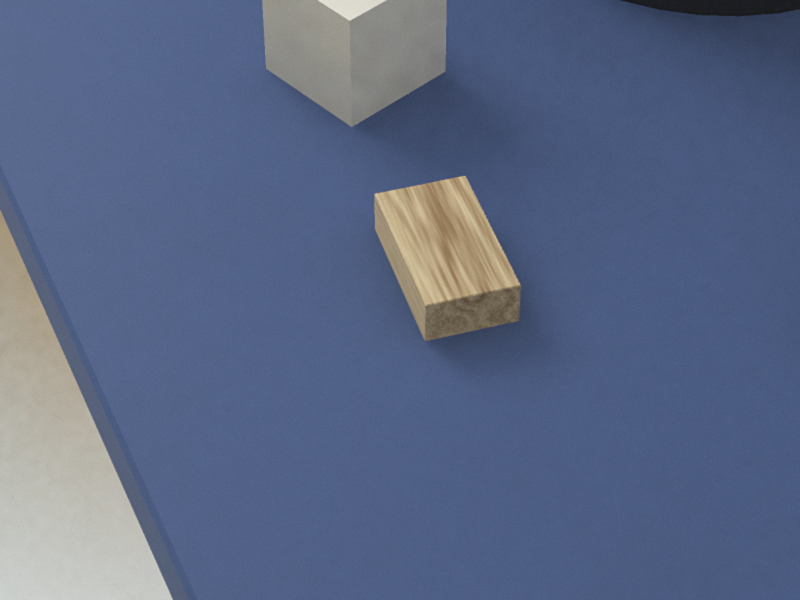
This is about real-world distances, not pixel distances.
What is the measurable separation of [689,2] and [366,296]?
21.8 cm

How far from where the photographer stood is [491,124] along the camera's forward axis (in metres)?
0.84

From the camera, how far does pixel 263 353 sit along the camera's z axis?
0.75 m

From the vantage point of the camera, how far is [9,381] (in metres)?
2.00

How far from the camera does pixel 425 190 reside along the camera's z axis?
31.04 inches

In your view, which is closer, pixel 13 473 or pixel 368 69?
pixel 368 69

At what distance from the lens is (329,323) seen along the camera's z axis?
76.3 centimetres

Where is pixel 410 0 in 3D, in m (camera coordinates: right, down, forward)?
(0.004, -0.116, 0.828)

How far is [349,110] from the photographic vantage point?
0.84 metres

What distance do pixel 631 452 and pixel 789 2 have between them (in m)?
0.26

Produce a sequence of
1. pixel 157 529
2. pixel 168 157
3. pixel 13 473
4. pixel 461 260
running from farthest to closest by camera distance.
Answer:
pixel 13 473 > pixel 168 157 > pixel 461 260 > pixel 157 529

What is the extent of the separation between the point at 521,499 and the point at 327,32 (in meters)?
0.22

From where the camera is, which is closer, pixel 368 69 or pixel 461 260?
pixel 461 260

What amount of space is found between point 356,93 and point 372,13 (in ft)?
0.12

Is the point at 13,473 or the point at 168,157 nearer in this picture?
the point at 168,157

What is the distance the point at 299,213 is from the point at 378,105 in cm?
6.8

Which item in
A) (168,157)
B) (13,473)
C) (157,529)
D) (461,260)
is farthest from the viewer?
(13,473)

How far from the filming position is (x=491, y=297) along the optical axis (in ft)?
2.46

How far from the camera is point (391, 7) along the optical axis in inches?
32.35

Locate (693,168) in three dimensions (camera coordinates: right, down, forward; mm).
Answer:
(114, -51, 825)

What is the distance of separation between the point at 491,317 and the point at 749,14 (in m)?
0.22

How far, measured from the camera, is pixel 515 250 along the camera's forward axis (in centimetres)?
79.1

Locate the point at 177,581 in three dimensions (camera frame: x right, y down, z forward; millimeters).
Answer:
(-72, 91, 688)
